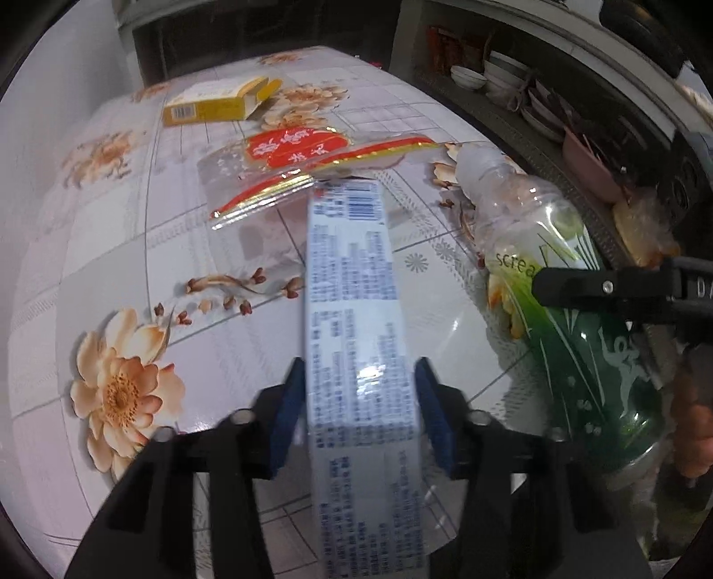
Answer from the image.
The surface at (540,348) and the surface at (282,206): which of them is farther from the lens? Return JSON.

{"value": "surface at (282,206)"}

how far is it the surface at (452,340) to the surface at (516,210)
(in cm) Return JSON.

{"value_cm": 7.9}

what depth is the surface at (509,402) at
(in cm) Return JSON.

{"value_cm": 12.9}

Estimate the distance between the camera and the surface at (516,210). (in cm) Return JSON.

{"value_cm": 11.9}

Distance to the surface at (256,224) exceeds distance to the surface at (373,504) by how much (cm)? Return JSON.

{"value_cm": 8.1}

